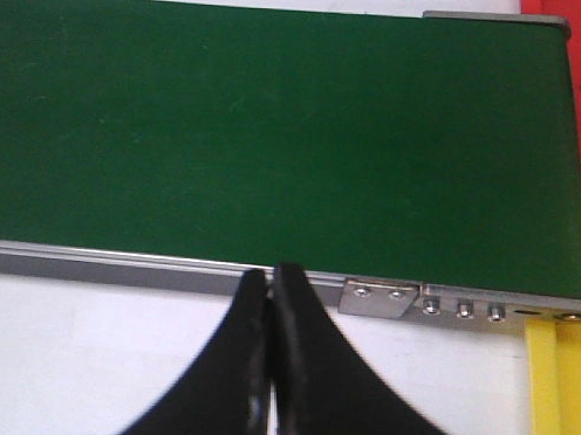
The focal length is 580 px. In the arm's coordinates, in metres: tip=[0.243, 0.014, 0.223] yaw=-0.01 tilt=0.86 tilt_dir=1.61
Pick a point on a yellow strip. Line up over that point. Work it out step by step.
Yellow strip: at (540, 332)
Spot straight below the gripper: (305, 393)
Offset right in the image ≈ 0.115 m
Offset up in the image ≈ 0.030 m
Image right, in the arm's axes = (cos(yaw), sin(yaw)) = (cos(-0.01), sin(-0.01)) = (1.000, -0.010)
Image up, in the arm's axes = (-sin(yaw), cos(yaw)) = (0.010, 1.000)
Move = offset right × image right + offset up × image up = 0.115 × (1.000, -0.010) + 0.030 × (0.010, 1.000) = (0.115, 0.029) m
Target = tip + move = (0.243, 0.014) + (0.115, 0.029) = (0.358, 0.043) m
Distance to move = √(0.115² + 0.029²) = 0.119 m
Lined up before the move (within 0.02 m)? 0.119 ≥ 0.02, so no
